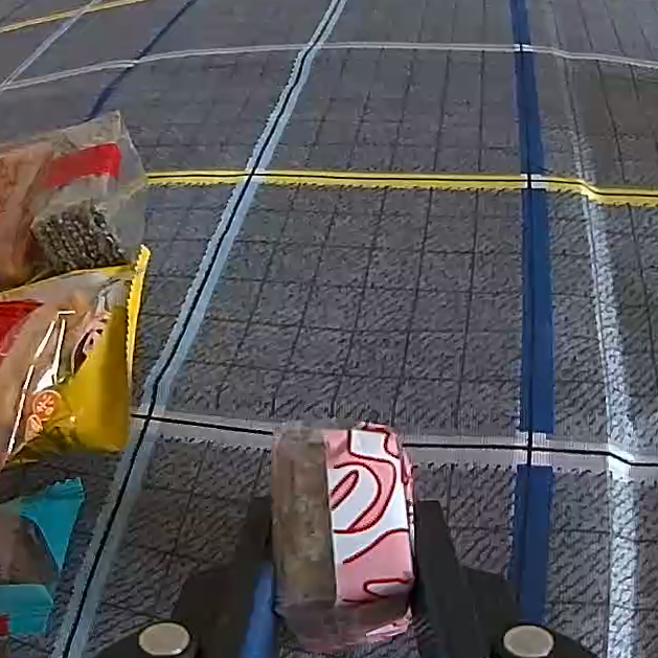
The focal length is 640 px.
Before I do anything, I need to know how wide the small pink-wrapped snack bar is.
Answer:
0.9 inches
